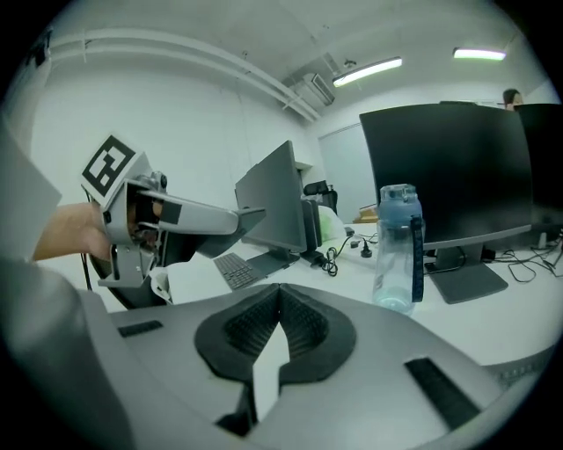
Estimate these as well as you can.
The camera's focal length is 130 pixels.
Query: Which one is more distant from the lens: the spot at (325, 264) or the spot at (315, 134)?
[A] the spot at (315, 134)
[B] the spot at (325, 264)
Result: [A]
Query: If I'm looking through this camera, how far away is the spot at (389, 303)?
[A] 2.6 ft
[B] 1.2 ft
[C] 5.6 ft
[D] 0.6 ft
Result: [D]
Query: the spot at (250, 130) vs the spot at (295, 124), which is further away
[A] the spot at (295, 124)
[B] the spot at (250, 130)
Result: [A]
